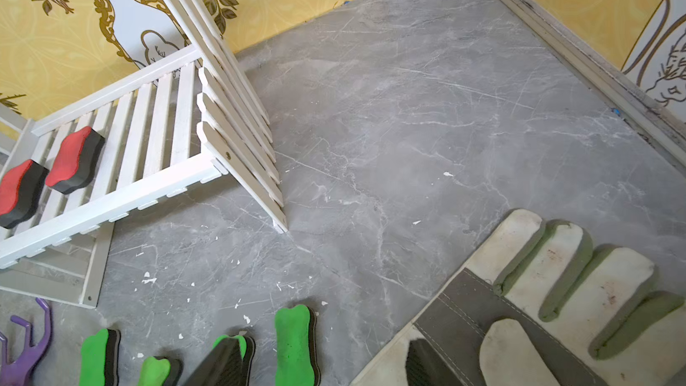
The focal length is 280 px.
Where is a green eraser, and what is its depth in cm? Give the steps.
Pixel: (297, 367)
Edges: (276, 352), (314, 348)
Apparent span = sqrt((314 - 276)^2 + (352 - 348)^2) = 38 px
True span: about 3.6 cm
Depth = focal length * true span / apparent span = 280 * 3.6 / 38 = 26.5 cm
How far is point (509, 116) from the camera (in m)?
0.34
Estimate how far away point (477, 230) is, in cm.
29.3
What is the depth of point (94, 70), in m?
0.62
